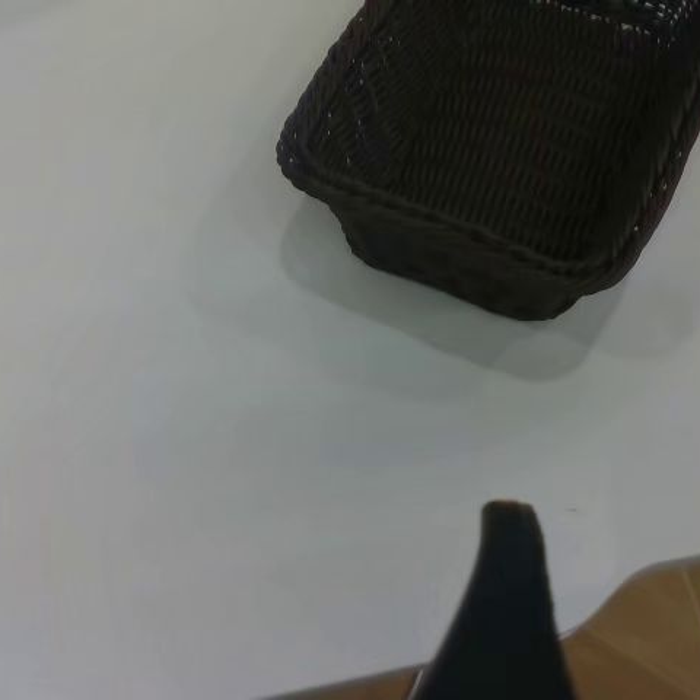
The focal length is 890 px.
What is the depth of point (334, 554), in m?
0.476
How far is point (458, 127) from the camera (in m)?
0.596
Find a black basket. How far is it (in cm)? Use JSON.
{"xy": [516, 145], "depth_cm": 58.9}
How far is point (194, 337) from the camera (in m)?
0.536
